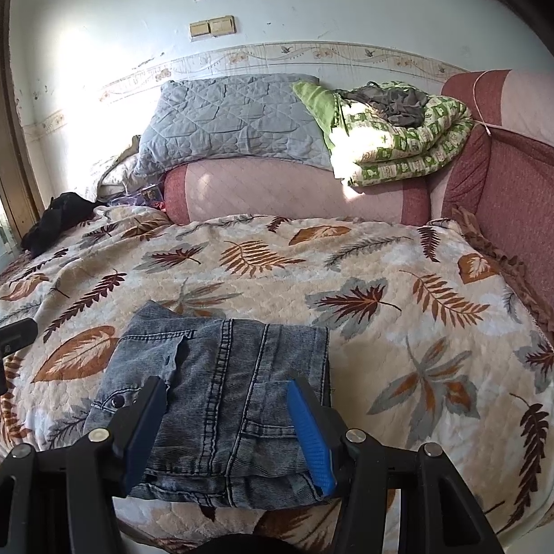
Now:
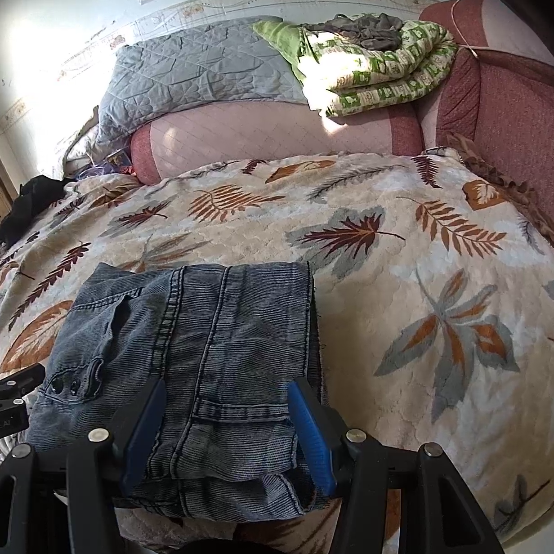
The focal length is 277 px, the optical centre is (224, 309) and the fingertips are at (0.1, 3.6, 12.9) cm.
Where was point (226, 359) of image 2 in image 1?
[266, 394]
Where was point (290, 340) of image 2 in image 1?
[311, 384]
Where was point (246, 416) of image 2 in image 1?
[281, 433]
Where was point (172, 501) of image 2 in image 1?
[221, 493]
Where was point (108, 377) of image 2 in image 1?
[173, 399]
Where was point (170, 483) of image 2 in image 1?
[221, 479]
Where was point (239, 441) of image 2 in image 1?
[276, 450]
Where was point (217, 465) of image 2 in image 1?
[261, 465]
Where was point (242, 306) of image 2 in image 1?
[277, 356]
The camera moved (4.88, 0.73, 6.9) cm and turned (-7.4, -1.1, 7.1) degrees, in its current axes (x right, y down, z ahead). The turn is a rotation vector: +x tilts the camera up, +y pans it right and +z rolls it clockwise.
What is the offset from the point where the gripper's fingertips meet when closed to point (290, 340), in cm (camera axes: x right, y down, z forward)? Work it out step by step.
Match in image 1: (311, 384)
Lens distortion: too large to triangulate
Estimated depth ≈ 18.5 cm
Right of the camera ≈ 4.6 cm
Down from the camera ≈ 2.2 cm
Offset = (right, down, depth) − fingertips = (4.6, 2.2, 18.5) − (0.1, 3.6, 12.9) = (4.5, -1.4, 5.6) cm
Between the fingers? no
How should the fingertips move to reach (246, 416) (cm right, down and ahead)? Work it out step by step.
Match in image 1: (281, 433)
Lens distortion: too large to triangulate
Estimated depth ≈ 14.7 cm
Right of the camera ≈ 1.3 cm
Down from the camera ≈ 6.0 cm
Offset = (right, down, depth) − fingertips = (1.3, 6.0, 14.7) − (0.1, 3.6, 12.9) = (1.2, 2.4, 1.8) cm
Between the fingers? no
